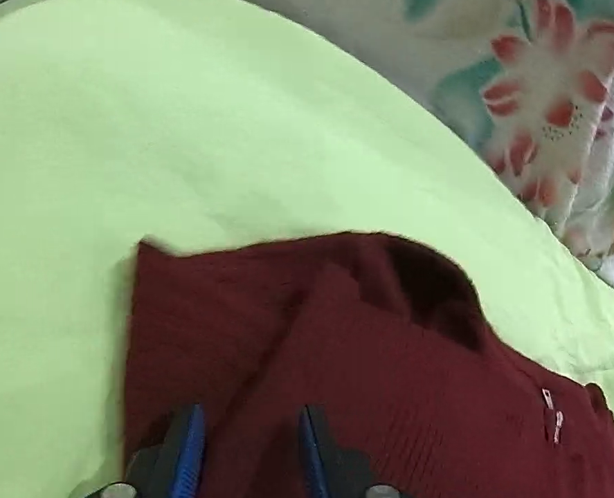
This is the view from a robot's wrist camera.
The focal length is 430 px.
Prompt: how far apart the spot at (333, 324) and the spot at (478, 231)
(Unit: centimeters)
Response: Approximately 20.8 centimeters.

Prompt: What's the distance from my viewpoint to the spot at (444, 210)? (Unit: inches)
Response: The camera is 12.2 inches from the spot at (444, 210).

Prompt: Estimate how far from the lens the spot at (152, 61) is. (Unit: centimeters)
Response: I'd say 22.6 centimeters.

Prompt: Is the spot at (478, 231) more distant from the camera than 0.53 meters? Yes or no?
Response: no

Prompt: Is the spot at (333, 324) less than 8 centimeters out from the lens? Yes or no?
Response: no

